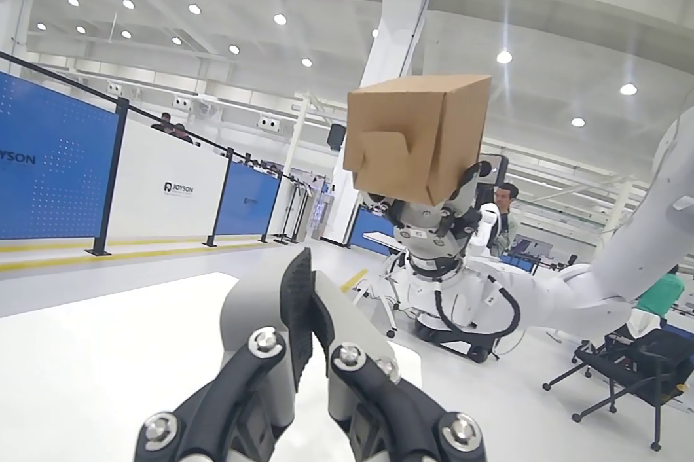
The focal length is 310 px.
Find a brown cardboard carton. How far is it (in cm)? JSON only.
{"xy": [413, 138], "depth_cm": 21.0}
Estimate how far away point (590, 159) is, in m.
5.32
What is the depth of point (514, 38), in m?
4.36
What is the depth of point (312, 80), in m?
5.99
